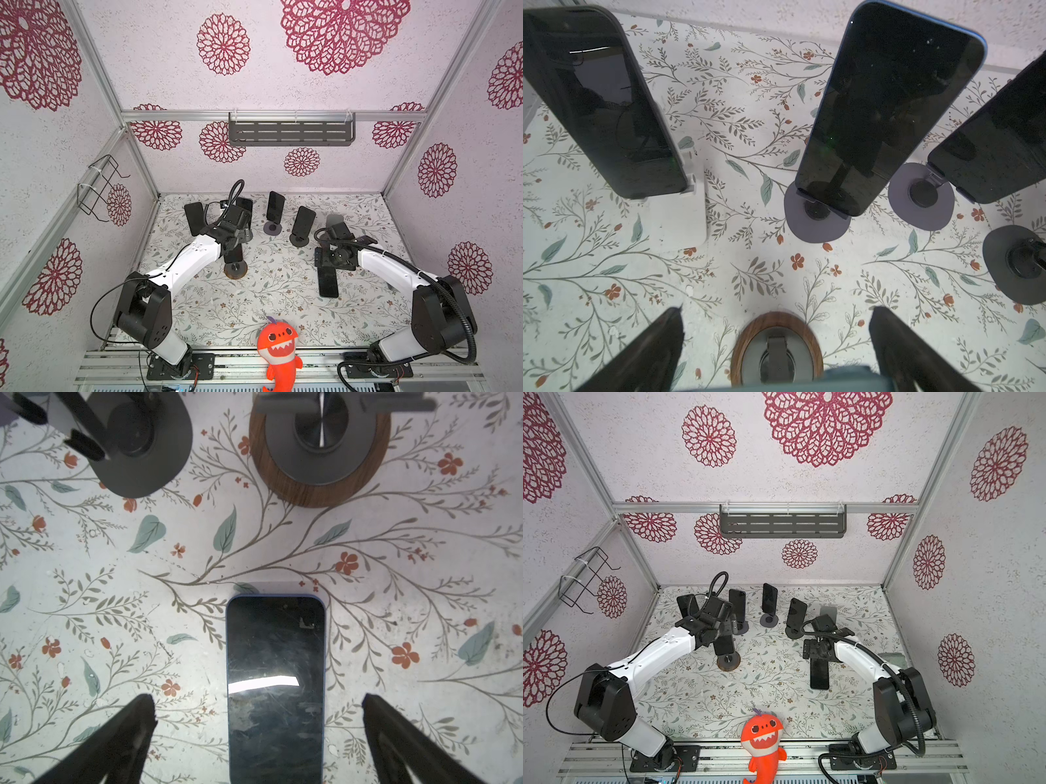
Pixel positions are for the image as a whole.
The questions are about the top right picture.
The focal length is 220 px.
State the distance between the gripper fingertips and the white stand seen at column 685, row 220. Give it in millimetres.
Estimated at 196 millimetres.

